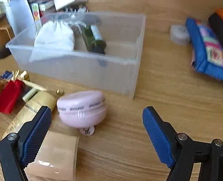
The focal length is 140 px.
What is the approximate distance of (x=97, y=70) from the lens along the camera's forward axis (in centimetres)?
19.5

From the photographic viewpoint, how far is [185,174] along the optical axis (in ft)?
0.16

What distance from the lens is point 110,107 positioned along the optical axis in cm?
21.3

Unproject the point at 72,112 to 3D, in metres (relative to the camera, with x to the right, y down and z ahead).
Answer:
(-0.041, 0.025, 0.146)

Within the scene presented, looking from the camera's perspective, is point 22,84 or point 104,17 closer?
point 22,84

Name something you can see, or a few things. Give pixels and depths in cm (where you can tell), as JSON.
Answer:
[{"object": "blue pouch", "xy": [211, 54], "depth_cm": 20.1}, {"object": "clear lidded tub", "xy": [56, 155]}, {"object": "clear plastic bin", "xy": [128, 58]}, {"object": "red velvet bag", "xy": [9, 95], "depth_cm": 19.5}, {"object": "pink round case", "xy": [82, 109], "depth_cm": 14.7}]

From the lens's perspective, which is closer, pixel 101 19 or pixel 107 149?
pixel 107 149

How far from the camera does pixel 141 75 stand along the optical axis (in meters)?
0.26

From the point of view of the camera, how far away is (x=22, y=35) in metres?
0.24

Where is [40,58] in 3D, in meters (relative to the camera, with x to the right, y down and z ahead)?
(-0.121, -0.053, 0.209)

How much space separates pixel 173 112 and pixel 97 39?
19.1 centimetres

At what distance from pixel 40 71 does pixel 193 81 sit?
30.2cm

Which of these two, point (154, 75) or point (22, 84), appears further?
point (154, 75)

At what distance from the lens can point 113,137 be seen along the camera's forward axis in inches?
7.18

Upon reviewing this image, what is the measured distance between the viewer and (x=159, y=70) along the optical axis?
0.862 feet

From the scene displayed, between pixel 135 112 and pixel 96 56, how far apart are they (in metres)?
0.10

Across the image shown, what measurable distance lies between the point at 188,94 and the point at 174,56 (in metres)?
0.11

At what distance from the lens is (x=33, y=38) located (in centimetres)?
27.3
